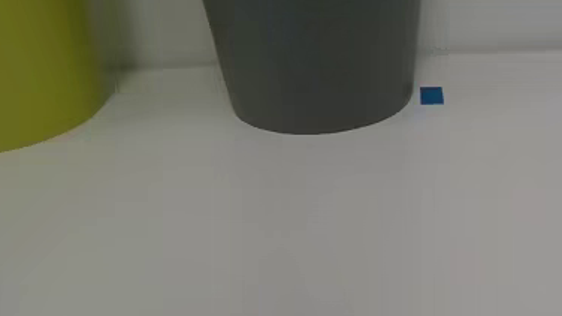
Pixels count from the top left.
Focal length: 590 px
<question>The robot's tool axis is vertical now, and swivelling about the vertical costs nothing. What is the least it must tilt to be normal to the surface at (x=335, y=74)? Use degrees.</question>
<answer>roughly 84 deg</answer>
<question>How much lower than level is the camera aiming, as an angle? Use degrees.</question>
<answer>roughly 28 deg</answer>
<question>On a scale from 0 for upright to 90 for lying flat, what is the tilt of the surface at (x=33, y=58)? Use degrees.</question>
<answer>roughly 7 deg</answer>
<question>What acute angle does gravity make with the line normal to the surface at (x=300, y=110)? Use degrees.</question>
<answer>roughly 83 deg</answer>
